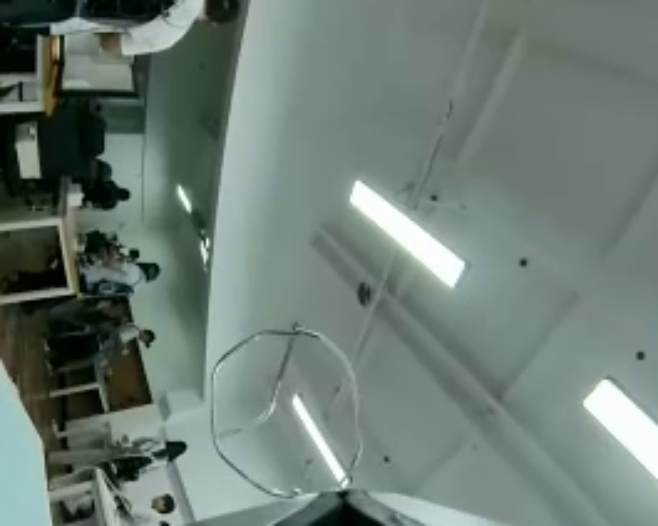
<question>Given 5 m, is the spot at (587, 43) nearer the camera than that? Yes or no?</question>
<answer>yes</answer>
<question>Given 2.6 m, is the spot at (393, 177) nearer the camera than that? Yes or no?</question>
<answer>no</answer>
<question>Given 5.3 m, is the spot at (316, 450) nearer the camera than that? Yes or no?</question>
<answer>yes</answer>
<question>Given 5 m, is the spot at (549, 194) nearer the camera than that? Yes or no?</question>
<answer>yes</answer>
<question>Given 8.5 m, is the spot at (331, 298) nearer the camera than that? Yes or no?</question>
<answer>yes</answer>
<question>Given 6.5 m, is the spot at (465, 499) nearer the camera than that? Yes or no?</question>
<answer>yes</answer>
